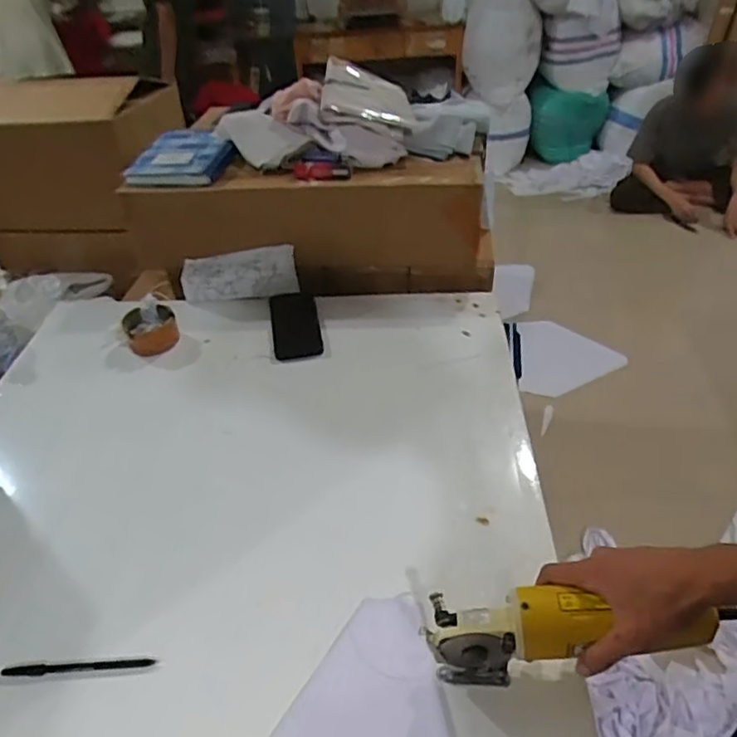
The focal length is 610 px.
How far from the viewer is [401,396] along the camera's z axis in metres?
0.852

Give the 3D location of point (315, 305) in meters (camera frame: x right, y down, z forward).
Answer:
(-0.092, -0.111, 1.059)

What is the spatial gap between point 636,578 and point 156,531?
517 millimetres

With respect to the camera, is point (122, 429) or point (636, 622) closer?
point (636, 622)

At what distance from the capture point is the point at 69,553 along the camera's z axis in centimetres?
68.4

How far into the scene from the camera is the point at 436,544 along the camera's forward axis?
68.2 centimetres

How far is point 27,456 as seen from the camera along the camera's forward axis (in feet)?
2.617

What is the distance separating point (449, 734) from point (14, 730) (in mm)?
397

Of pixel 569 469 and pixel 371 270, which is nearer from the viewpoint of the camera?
pixel 371 270

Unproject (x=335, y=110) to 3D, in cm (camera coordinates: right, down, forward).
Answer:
(-5.7, -45.0, 105.8)

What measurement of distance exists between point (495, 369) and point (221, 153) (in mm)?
648

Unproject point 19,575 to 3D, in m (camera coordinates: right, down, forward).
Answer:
(-0.374, 0.222, 0.649)

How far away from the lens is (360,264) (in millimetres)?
1064

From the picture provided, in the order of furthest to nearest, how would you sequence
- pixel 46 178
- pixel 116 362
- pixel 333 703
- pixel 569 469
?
1. pixel 569 469
2. pixel 46 178
3. pixel 116 362
4. pixel 333 703

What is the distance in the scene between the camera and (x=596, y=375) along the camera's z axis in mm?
2124

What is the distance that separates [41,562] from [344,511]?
33.9cm

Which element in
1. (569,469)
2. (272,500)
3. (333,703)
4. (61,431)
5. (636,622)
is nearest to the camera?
(636,622)

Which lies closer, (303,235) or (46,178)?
(303,235)

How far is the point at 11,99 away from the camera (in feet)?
4.744

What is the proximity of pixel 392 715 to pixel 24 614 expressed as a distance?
0.387 meters

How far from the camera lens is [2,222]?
57.31 inches

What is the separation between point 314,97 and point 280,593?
88.7cm

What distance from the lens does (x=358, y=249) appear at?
1049 mm
